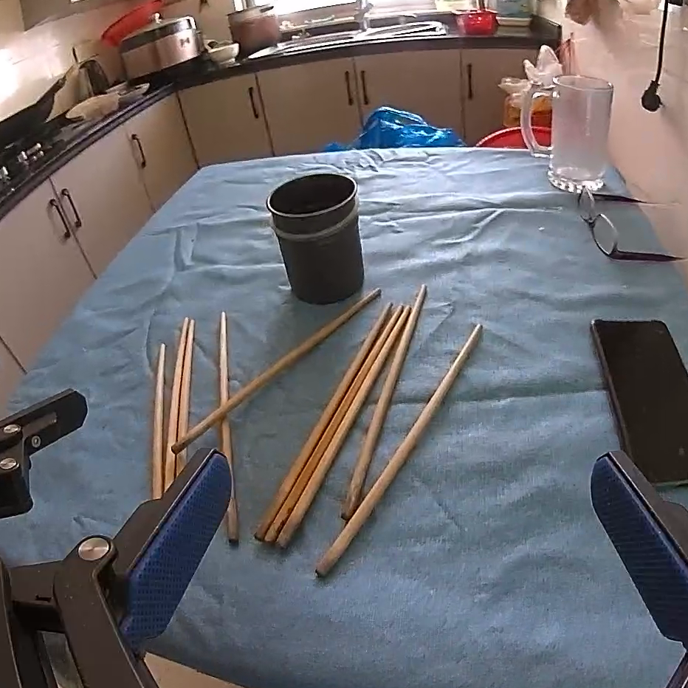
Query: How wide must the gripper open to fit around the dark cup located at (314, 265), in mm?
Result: I'd estimate 71 mm.
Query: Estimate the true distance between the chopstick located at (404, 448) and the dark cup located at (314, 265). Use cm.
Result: Somewhere around 18.5 cm.
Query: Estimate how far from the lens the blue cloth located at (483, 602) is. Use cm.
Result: It's roughly 22.1 cm from the lens.
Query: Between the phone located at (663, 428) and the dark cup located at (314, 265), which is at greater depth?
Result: I'd go with the dark cup.
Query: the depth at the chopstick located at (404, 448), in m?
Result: The depth is 0.298 m.
